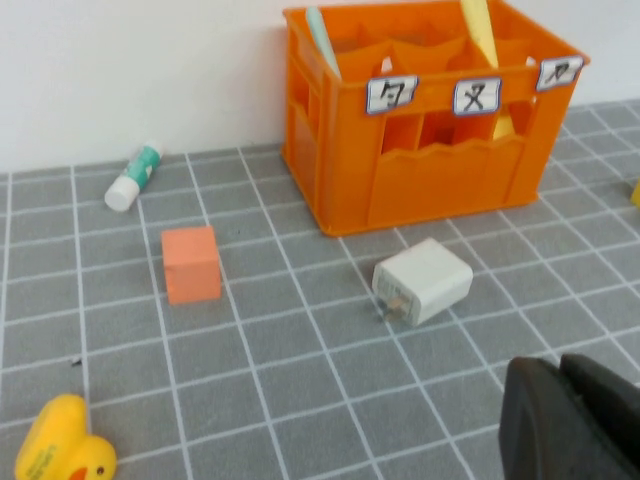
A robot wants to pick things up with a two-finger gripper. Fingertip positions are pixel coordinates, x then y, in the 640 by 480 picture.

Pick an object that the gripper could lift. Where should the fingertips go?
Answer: [[150, 279], [232, 270]]

